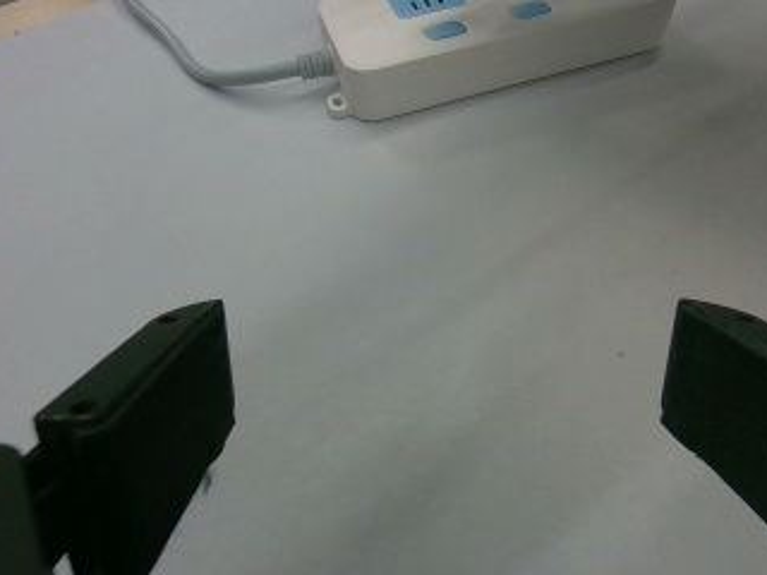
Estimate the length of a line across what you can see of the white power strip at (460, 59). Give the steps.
True span ~ 13.8 cm
Endpoints: (334, 59), (614, 59)
Span in pixels = 614 - 334 = 280 px
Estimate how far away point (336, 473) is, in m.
0.15
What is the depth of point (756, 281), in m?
0.19
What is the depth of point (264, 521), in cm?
14.9
